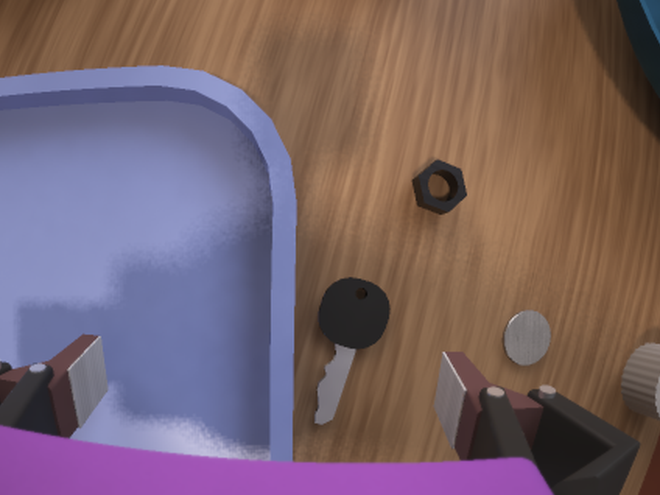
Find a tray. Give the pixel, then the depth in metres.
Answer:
(47,262), 0.148 metres

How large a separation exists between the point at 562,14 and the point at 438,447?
188 mm

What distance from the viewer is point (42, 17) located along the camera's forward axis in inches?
6.05

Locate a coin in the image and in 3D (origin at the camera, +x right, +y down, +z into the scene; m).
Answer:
(526, 337), at (0.074, 0.033, 0.169)

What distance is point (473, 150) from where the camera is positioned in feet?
0.563

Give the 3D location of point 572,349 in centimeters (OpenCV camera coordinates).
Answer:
(9.6, 4.0, 17.3)

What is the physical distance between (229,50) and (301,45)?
26mm

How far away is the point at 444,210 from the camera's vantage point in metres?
0.160

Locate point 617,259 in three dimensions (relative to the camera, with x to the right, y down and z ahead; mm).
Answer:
(120, 4, 178)

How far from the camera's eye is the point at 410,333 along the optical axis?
165 mm

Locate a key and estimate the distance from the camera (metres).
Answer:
(347, 335), 0.159 metres

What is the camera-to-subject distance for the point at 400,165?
0.168m

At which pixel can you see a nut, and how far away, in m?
[452, 182], 0.166 m

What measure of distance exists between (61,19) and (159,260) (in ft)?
0.346

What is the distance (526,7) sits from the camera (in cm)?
17.9

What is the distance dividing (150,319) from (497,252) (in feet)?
0.408

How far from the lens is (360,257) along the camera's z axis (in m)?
0.164

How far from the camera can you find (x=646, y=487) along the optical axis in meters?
0.178
